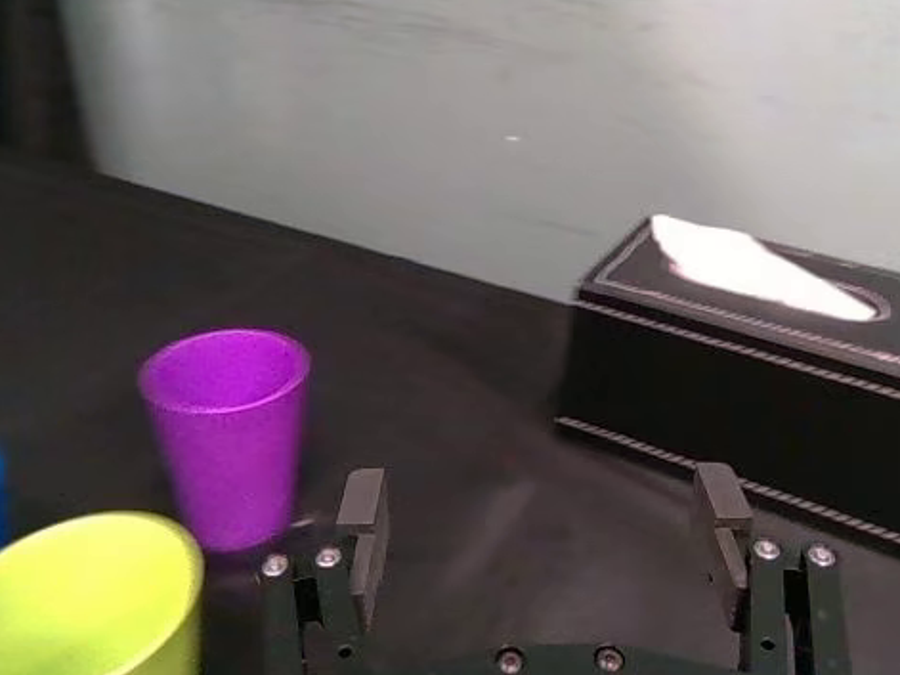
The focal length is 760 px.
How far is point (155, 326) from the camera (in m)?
0.498
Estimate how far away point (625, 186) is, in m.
0.785
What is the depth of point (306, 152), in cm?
97.6
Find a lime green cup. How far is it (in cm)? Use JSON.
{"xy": [79, 612], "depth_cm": 23.4}
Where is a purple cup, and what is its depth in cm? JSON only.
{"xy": [224, 392], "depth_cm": 35.4}
